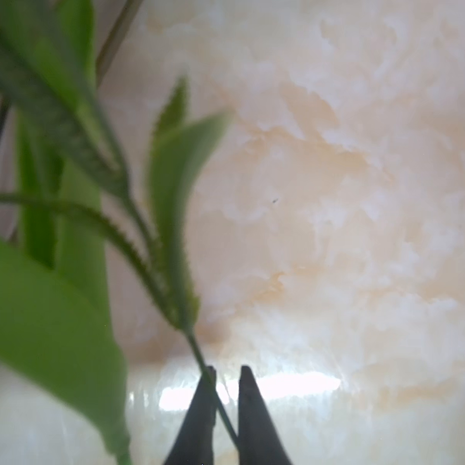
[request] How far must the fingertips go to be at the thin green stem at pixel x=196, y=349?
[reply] 1.9 centimeters.
